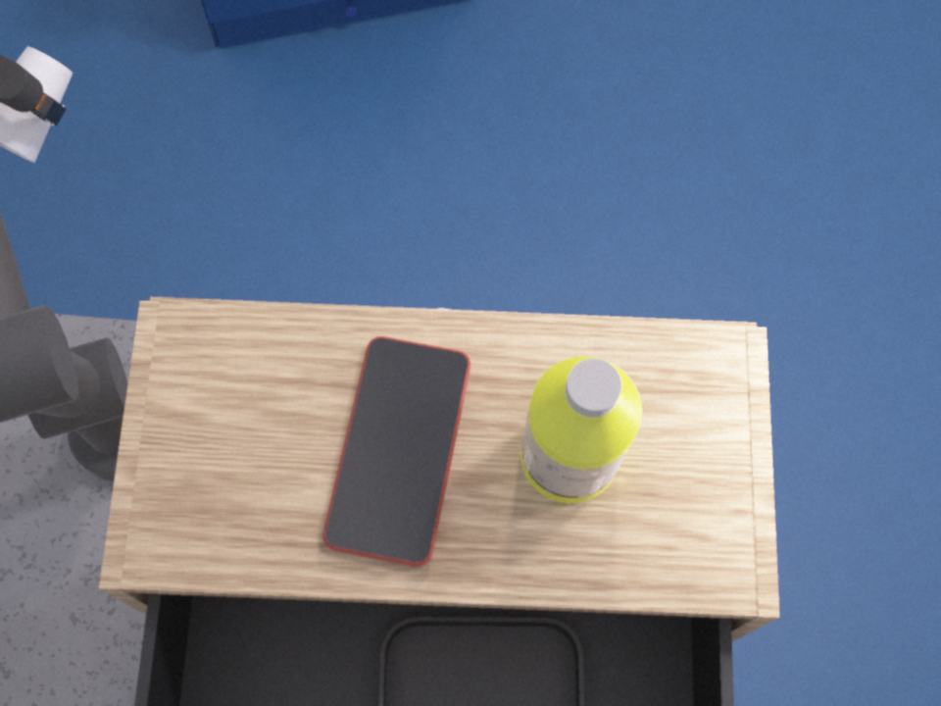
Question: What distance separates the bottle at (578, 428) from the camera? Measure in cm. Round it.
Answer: 68 cm

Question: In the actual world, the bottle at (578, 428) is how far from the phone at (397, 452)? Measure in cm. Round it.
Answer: 16 cm

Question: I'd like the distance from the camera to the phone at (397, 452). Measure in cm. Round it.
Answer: 79 cm

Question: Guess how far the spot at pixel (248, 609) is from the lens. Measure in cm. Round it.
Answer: 90 cm

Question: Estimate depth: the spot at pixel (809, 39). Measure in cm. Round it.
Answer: 265 cm

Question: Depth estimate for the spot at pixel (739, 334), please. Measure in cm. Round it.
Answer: 83 cm

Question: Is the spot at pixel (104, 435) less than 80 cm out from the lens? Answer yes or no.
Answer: no

